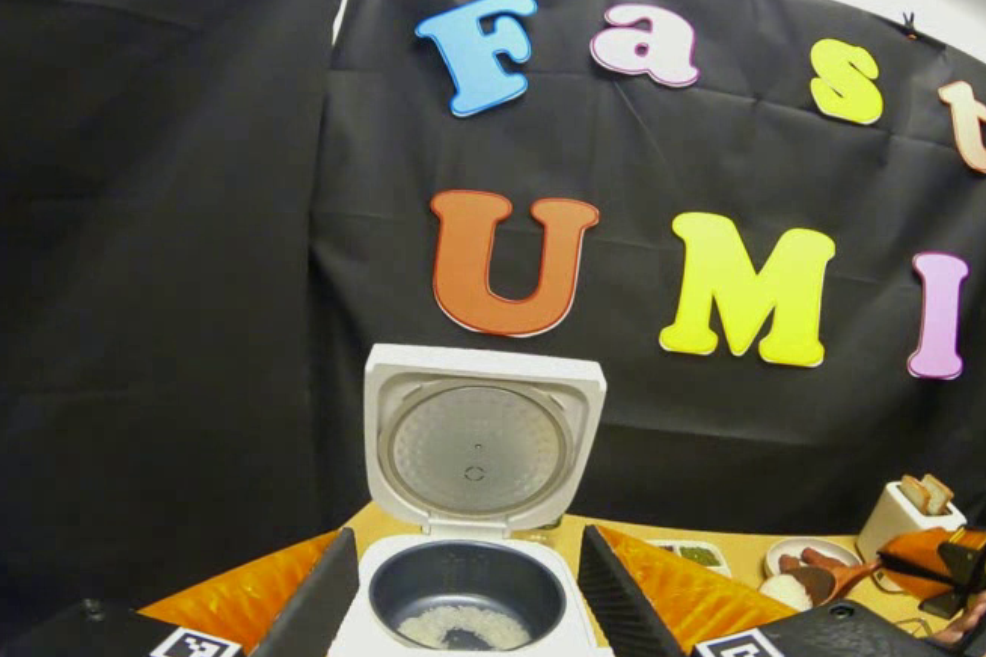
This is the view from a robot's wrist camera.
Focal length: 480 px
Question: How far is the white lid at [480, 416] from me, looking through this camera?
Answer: 44.2cm

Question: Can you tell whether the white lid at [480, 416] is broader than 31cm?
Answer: nope

